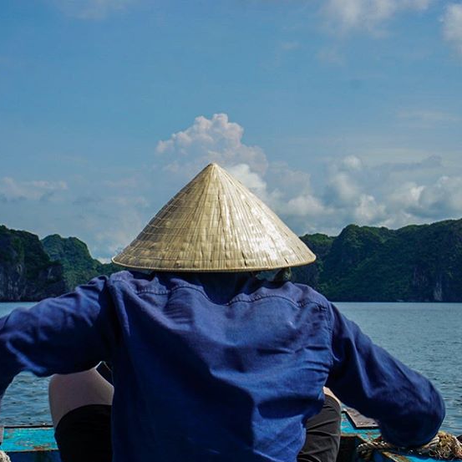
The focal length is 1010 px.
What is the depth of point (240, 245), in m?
2.174
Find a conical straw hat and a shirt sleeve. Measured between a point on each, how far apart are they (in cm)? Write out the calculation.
Conical straw hat: pixel (215, 232), depth: about 220.7 cm
Shirt sleeve: pixel (37, 347), depth: about 204.5 cm
Difference across the image: about 43.6 cm
Depth difference = 220.7 - 204.5 = 16.2 cm
Straight-line distance = sqrt(difference across the image^2 + depth difference^2) = sqrt(43.6^2 + 16.2^2) = 46.5 cm
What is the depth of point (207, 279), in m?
2.146
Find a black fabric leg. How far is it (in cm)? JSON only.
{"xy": [321, 459], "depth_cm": 232.9}
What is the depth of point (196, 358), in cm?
195.9
